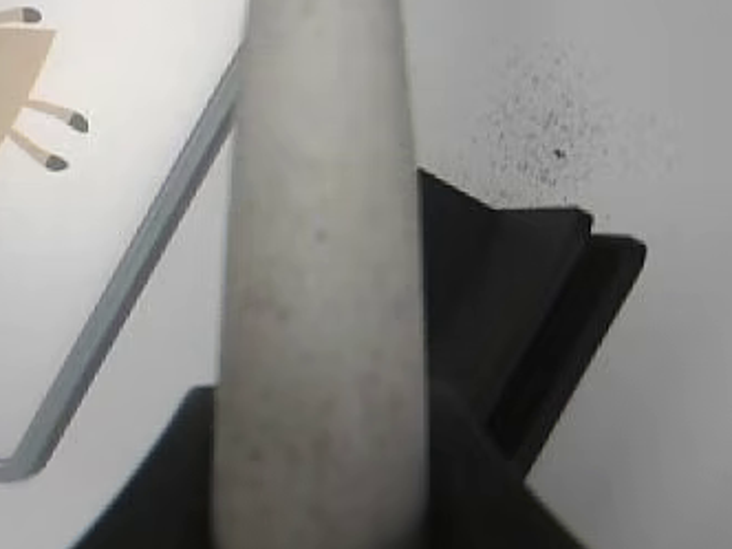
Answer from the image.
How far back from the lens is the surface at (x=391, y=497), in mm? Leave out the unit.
93
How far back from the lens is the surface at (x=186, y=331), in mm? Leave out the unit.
371
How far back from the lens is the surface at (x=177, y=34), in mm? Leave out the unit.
357
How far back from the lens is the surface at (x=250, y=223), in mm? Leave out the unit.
96
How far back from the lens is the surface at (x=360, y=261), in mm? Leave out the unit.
93
